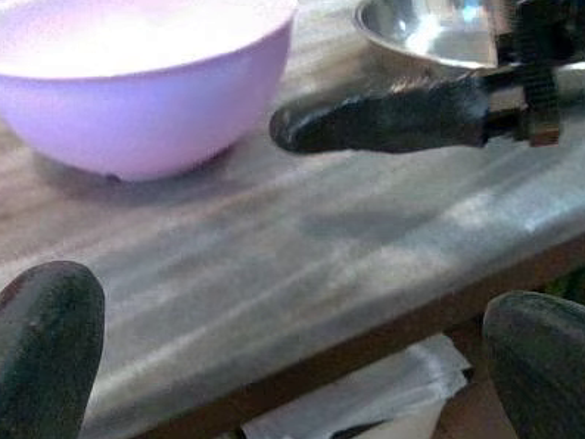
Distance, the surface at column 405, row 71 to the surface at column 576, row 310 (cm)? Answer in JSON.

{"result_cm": 25}

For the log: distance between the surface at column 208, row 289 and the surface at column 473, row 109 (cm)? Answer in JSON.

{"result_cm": 10}

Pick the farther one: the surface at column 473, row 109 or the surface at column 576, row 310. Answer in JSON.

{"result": "surface at column 473, row 109"}

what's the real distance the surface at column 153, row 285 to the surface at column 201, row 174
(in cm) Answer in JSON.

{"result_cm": 7}

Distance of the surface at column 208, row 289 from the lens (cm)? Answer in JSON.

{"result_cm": 20}

